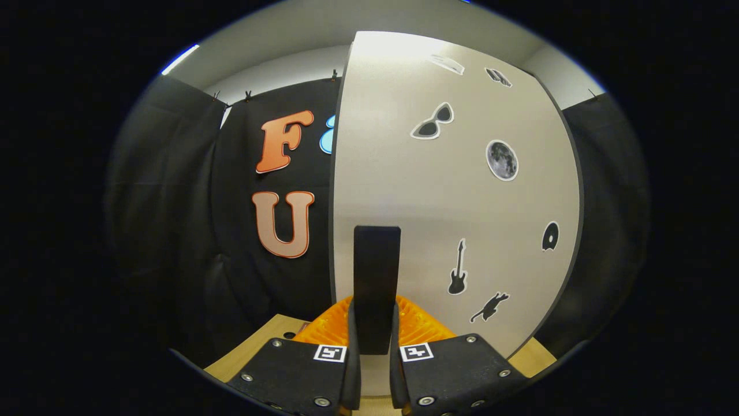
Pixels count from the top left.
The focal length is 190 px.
Operator: I'd like the distance from the camera to the spot at pixel column 448, row 111.
Robot: 15.6 cm
Operator: What's the depth of the spot at pixel column 284, row 308 in this frame?
Robot: 70.9 cm
Operator: Tell me the distance between the camera and the spot at pixel column 396, row 247.
Robot: 12.3 cm
Operator: depth from camera for the spot at pixel column 372, row 349
Robot: 11.5 cm
